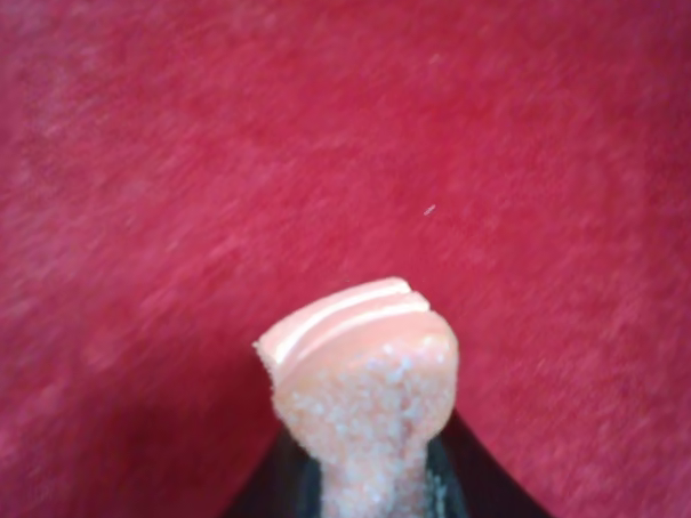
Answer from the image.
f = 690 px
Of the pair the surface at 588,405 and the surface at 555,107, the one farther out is the surface at 588,405.
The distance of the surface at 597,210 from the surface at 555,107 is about three centimetres.
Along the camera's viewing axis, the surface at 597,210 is twenty centimetres out.
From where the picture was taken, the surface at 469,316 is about twenty centimetres away.
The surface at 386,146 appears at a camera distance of eighteen centimetres.
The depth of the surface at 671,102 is nineteen centimetres.
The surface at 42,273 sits eighteen centimetres from the camera.
